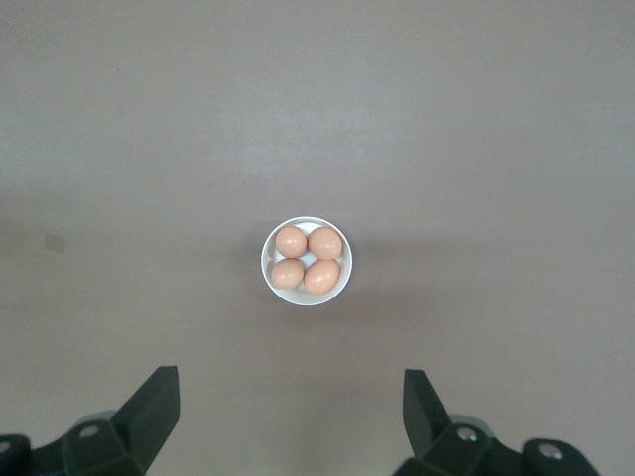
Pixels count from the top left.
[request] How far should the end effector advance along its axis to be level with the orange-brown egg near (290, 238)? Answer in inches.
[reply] 13.2 inches.
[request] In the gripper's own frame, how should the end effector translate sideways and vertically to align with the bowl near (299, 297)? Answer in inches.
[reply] 0.6 inches to the left; 2.3 inches down.
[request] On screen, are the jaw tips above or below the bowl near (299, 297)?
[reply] Below.
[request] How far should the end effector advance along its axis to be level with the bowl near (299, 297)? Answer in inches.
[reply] 13.8 inches.
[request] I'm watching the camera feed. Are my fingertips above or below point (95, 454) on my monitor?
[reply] Above.
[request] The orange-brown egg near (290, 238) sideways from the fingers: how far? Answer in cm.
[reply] 2.4 centimeters to the left.
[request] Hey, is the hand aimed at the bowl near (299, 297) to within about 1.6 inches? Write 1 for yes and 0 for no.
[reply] 0
